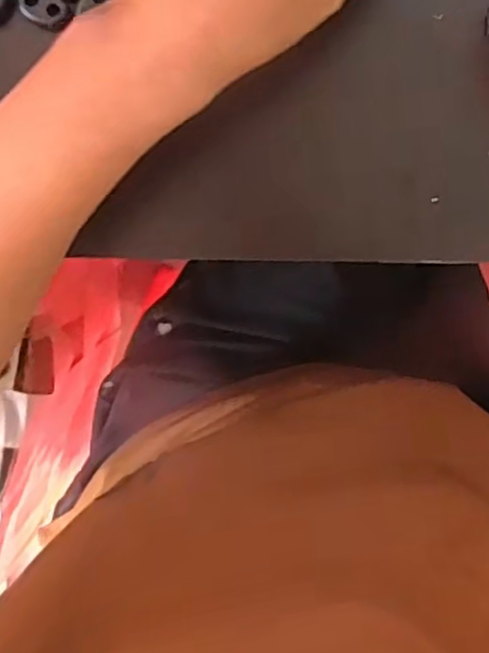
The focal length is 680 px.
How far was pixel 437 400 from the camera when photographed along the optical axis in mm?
401

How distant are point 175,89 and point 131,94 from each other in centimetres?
1.5

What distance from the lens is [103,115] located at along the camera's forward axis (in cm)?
23.6

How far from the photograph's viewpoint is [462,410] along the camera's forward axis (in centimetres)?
39.6

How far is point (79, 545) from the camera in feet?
0.948

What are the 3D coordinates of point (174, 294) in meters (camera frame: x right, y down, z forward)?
(-0.045, -0.025, 0.479)

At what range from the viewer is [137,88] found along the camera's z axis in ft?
0.770

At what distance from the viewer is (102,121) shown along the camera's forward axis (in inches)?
9.31

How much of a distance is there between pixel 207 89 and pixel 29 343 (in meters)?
0.430

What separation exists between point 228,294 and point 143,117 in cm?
22.0

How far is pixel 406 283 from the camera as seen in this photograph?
0.468 m

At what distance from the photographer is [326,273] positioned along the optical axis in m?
0.447

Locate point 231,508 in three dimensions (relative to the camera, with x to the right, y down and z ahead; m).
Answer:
(-0.003, 0.077, 0.325)

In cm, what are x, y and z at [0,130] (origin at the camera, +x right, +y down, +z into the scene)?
(-8.5, -7.1, 24.8)

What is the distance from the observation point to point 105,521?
0.303 m
